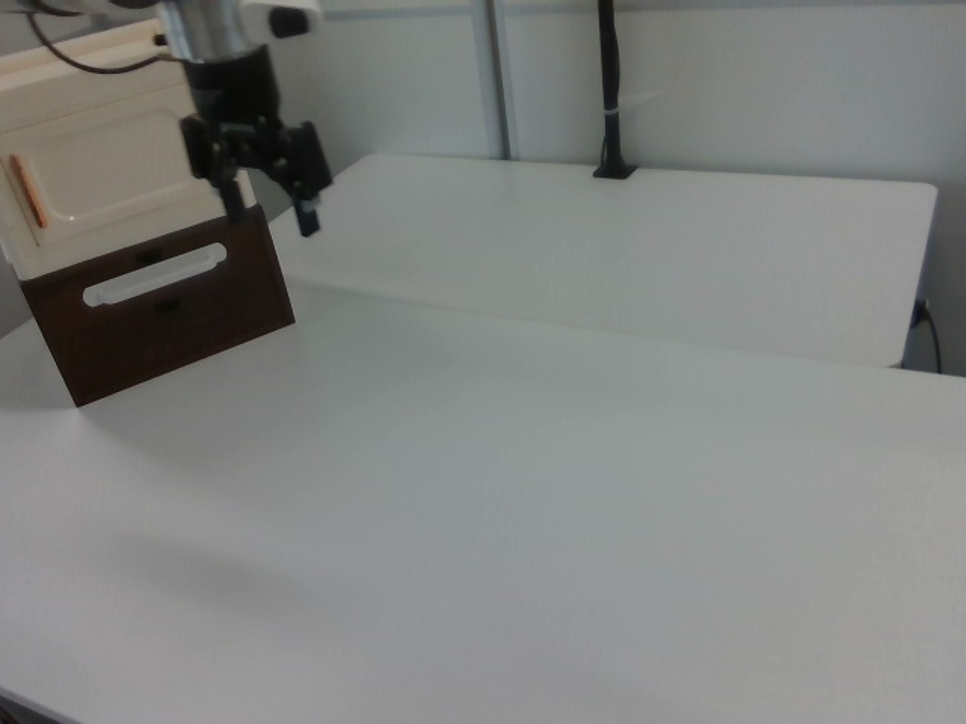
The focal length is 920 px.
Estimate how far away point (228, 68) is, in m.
0.77
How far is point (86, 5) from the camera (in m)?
0.67
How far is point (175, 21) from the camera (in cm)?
74.2
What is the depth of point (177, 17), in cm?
73.8
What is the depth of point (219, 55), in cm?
76.5
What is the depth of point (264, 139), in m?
0.81
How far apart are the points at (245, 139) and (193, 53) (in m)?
0.09
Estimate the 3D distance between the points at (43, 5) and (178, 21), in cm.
9.9
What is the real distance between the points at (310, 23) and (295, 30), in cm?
1.4
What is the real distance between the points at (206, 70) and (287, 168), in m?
0.11
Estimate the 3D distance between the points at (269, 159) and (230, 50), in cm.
10.1
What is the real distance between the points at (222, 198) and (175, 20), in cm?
18.5
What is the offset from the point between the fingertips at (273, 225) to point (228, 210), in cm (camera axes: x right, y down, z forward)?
-4.5, -1.6, 0.6
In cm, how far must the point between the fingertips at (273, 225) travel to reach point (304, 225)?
5.1
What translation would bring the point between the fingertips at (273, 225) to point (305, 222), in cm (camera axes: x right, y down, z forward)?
3.7, 0.2, -3.5
